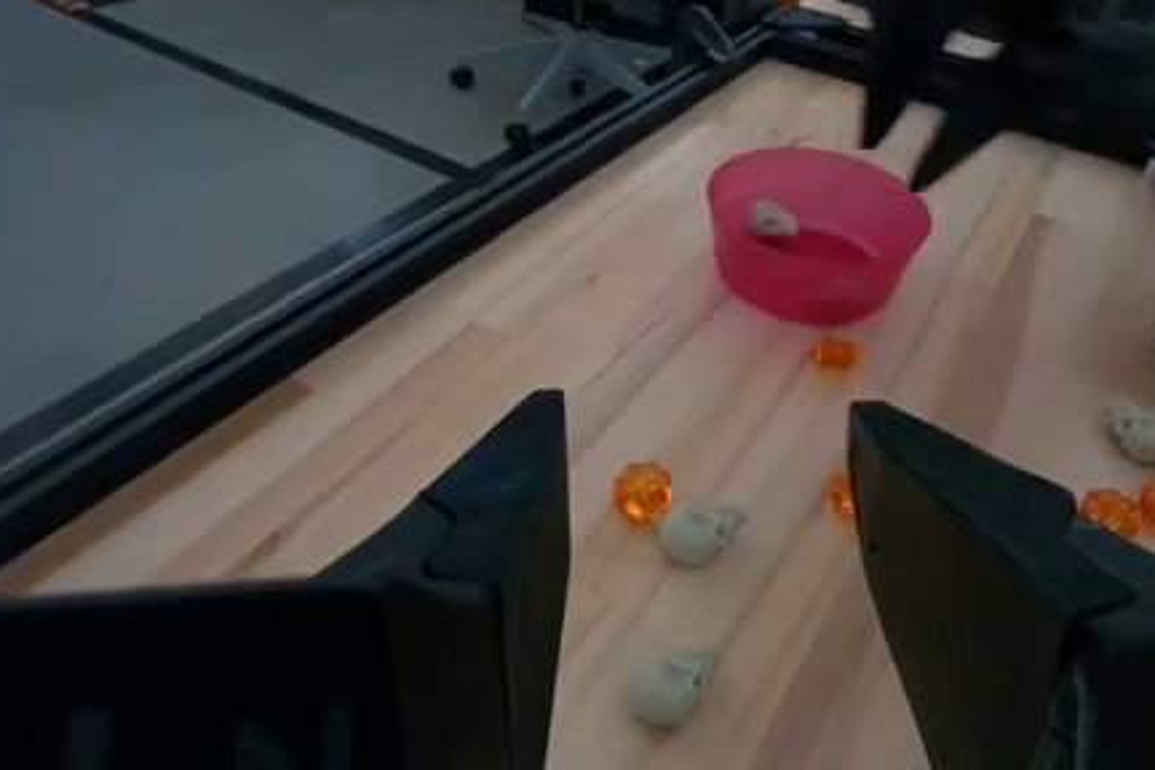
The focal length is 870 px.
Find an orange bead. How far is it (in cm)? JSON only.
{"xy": [645, 479], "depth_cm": 33.8}
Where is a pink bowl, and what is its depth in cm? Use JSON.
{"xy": [816, 276], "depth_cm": 42.2}
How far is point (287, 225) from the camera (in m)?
1.914
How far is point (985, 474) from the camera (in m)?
0.086
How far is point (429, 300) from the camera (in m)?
0.432
